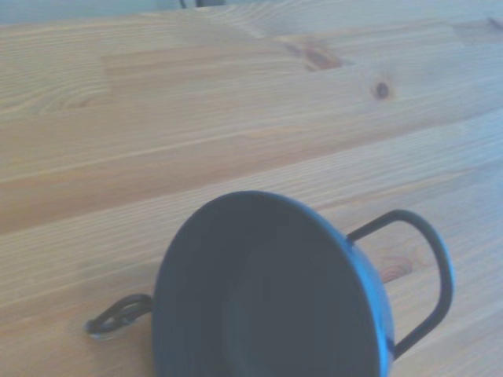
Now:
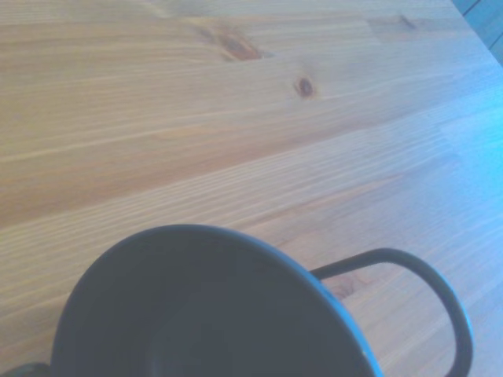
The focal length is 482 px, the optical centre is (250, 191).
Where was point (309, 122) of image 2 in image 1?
[383, 121]
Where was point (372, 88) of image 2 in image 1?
[450, 89]
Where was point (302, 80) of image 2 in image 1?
[380, 84]
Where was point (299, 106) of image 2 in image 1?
[375, 108]
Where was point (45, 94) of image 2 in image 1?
[163, 104]
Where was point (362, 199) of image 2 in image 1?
[430, 191]
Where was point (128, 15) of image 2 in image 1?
[229, 38]
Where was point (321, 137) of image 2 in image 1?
[393, 135]
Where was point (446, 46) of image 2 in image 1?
out of view
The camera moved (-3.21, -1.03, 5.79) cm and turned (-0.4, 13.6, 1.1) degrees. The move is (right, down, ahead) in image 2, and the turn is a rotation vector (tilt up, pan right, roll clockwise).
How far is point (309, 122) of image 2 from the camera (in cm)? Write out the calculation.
In image 1: (383, 121)
Lens distortion: small
Corrected for the turn = (383, 121) rotated by (0.4, -13.6, -1.1) degrees = (264, 119)
Shift in x = 264 − 309 = -45 px
Pixels from centre = 264 − 250 = 14 px
Depth = (focal length × move right − pixels from centre × move ahead) / shift = (482 × (-3.21) − 14 × 5.79) / (-45) = (-1547.22 − 81.06) / (-45) = -1628.28 / (-45) = 36.2 cm
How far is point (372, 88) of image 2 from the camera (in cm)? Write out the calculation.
In image 1: (450, 89)
Lens distortion: small
Corrected for the turn = (450, 89) rotated by (0.4, -13.6, -1.1) degrees = (324, 90)
Shift in x = 324 − 372 = -48 px
Pixels from centre = 324 − 250 = 74 px
Depth = (focal length × move right − pixels from centre × move ahead) / shift = (482 × (-3.21) − 74 × 5.79) / (-48) = (-1547.22 − 428.46) / (-48) = -1975.68 / (-48) = 41.2 cm
